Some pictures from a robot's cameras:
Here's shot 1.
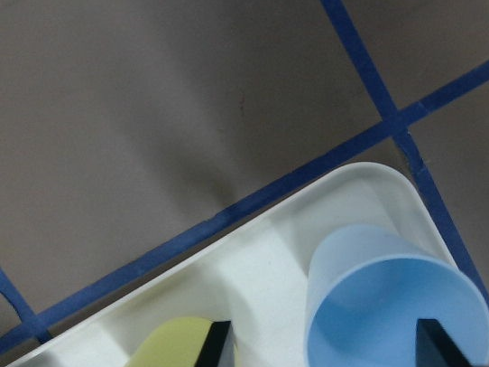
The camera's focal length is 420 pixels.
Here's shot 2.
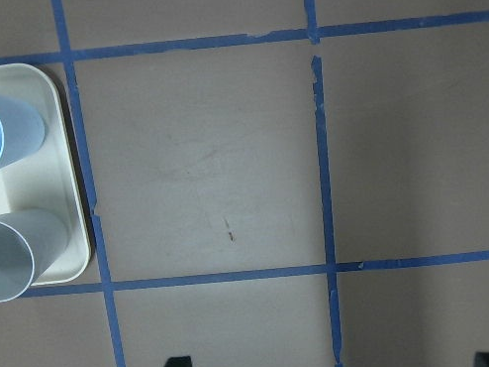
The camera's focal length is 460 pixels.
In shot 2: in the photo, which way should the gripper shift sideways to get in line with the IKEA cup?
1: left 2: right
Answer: 1
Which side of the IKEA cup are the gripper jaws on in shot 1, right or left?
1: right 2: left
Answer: 2
